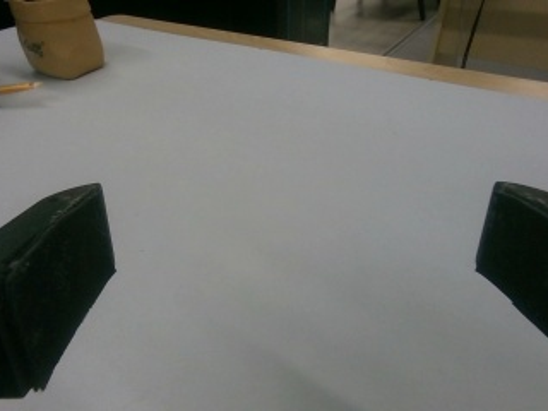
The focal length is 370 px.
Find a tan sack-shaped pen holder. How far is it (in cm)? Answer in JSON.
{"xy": [59, 33], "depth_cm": 37.0}
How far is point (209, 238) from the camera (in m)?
0.211
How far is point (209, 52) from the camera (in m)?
0.451
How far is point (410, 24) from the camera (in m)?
2.941
